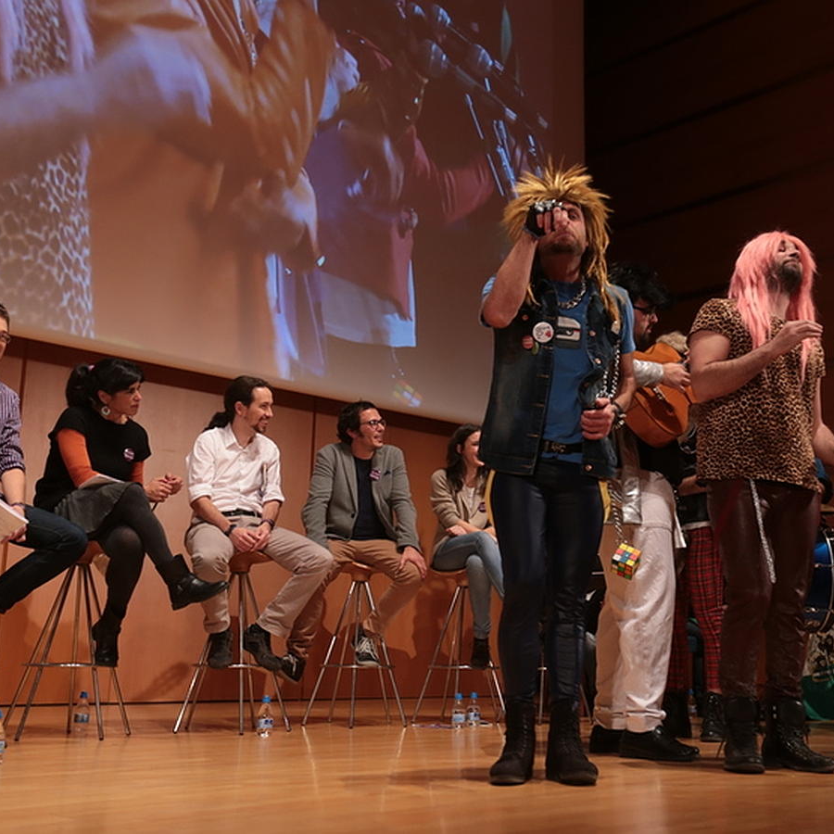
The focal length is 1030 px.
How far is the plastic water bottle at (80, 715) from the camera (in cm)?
409.0
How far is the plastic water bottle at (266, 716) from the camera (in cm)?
395.5
